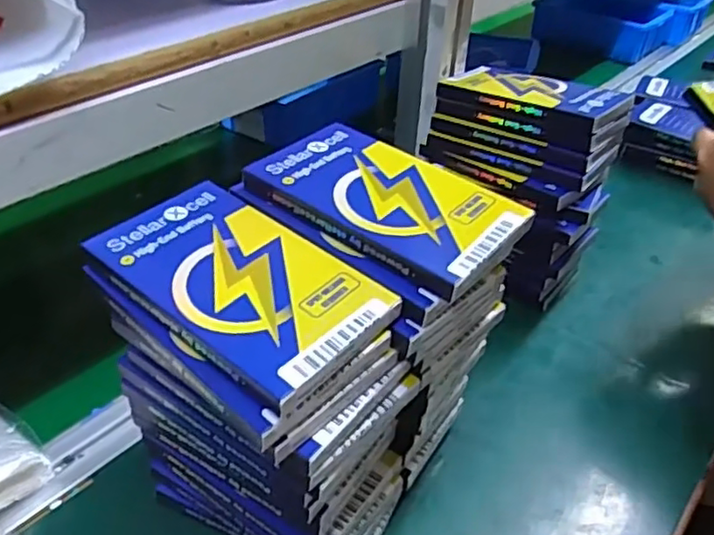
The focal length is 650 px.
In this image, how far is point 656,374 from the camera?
47.9cm

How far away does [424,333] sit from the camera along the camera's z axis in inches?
11.92

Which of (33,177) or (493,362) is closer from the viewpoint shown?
(33,177)

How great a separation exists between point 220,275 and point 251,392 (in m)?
0.062

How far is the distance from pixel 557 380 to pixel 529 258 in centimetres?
10.4

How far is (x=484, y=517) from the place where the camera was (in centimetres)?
40.4

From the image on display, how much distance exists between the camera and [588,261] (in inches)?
24.46

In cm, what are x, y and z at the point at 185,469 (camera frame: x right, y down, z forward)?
(-9.8, 11.6, 37.4)

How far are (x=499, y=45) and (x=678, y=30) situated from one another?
14.93 inches

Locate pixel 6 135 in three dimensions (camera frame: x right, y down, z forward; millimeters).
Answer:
(-176, -66, 328)

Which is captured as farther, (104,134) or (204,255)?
(104,134)

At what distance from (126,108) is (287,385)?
20.6 cm

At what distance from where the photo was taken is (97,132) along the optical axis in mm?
363

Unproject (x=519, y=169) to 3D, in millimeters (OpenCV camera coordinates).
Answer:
(126, -76, 507)

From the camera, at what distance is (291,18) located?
445 millimetres

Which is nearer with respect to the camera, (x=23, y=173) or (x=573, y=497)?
(x=23, y=173)

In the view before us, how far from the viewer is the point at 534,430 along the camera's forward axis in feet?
1.485

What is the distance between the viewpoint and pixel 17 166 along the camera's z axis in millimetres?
337

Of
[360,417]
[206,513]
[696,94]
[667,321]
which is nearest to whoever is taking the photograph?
[360,417]

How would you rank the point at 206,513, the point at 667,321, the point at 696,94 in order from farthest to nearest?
the point at 667,321
the point at 696,94
the point at 206,513

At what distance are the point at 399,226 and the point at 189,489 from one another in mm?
200

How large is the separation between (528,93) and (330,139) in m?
0.204

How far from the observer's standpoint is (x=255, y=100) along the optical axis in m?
0.463
